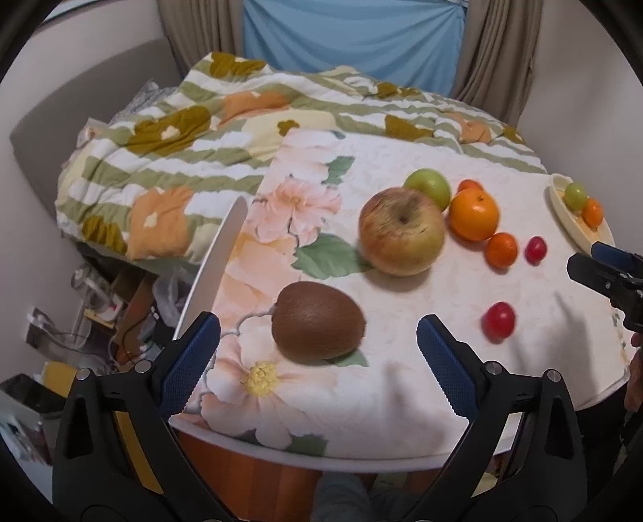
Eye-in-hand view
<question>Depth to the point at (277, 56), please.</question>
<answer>118.1 cm</answer>
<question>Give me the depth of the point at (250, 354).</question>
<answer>16.7 cm</answer>
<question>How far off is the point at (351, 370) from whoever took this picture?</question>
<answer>16.2 cm</answer>
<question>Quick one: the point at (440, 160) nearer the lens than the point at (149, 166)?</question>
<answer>yes</answer>
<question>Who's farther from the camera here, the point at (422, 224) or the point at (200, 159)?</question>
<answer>the point at (200, 159)</answer>
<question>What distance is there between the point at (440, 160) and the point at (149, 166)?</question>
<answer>76.2 cm</answer>
